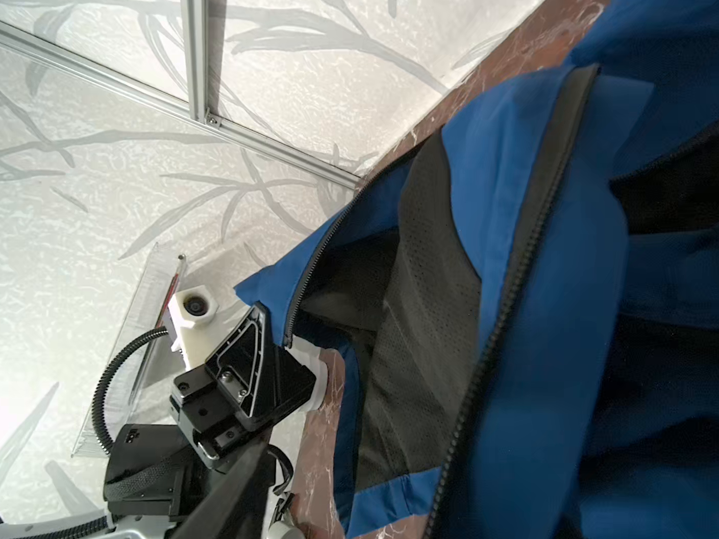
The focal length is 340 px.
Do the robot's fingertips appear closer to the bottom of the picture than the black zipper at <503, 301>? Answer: Yes.
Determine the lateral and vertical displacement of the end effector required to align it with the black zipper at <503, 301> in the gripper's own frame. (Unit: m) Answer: Translate 0.036 meters right and 0.039 meters up.
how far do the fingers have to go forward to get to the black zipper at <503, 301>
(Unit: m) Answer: About 0.015 meters along the axis.
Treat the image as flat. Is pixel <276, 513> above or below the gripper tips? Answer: Pixel <276, 513> appears below the gripper tips in the image.
